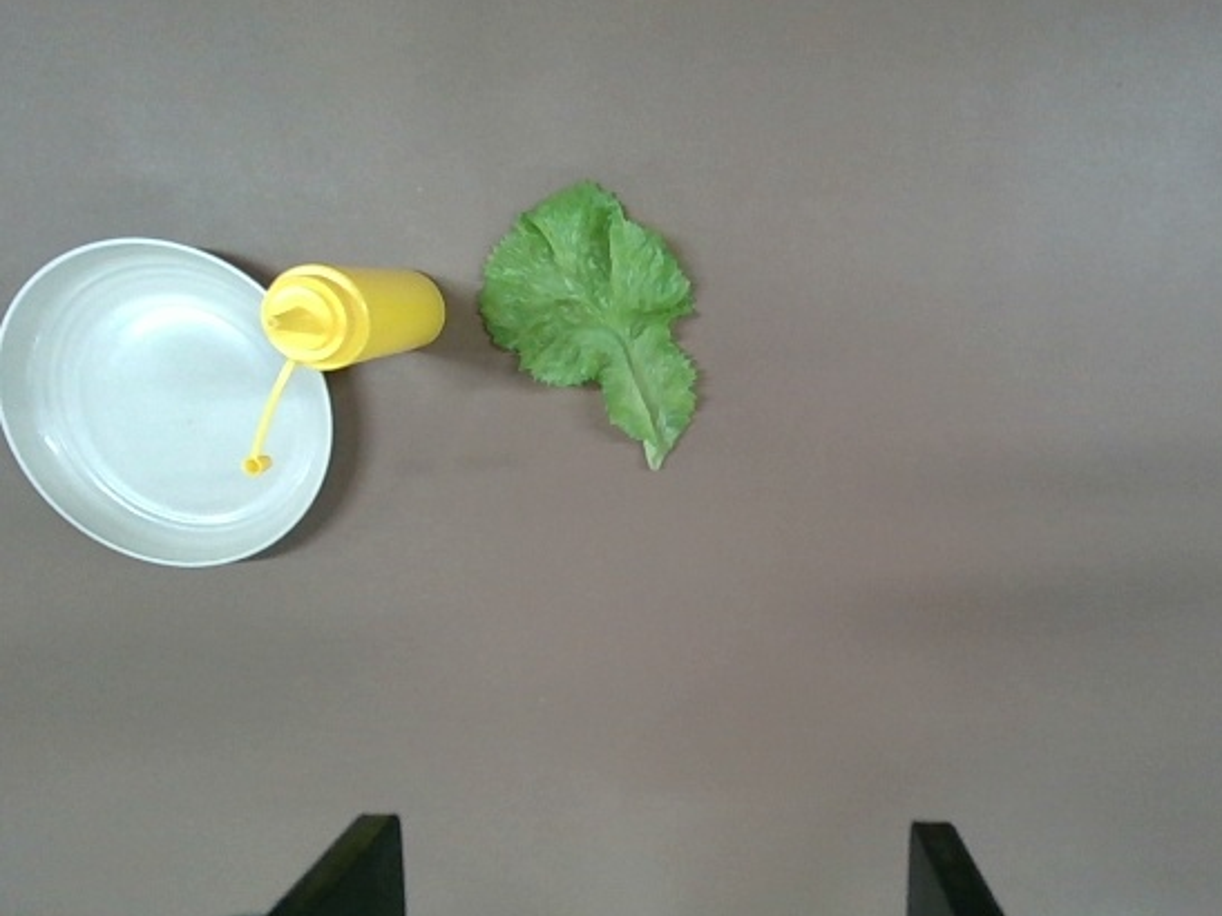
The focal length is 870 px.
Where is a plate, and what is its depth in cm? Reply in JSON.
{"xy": [141, 365], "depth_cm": 52.8}
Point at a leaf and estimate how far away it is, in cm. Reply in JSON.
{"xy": [588, 289], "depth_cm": 51.3}
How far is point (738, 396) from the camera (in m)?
0.544
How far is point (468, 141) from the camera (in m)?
0.502
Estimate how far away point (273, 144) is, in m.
0.500
